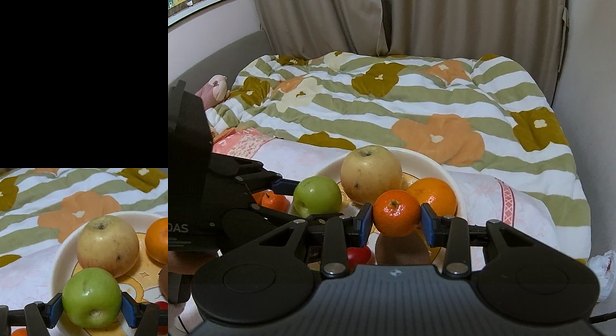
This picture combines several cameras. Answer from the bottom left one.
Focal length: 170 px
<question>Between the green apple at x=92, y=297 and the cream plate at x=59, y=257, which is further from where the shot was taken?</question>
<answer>Farther: the cream plate</answer>
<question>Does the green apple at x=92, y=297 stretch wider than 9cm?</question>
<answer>no</answer>
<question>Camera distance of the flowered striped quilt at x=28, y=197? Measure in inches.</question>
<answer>25.0in.</answer>
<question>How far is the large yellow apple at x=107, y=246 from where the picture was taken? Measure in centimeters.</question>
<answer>I'd say 16.2cm.</answer>
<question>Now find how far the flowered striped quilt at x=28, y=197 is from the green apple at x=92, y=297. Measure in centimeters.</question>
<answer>They're about 64.5cm apart.</answer>
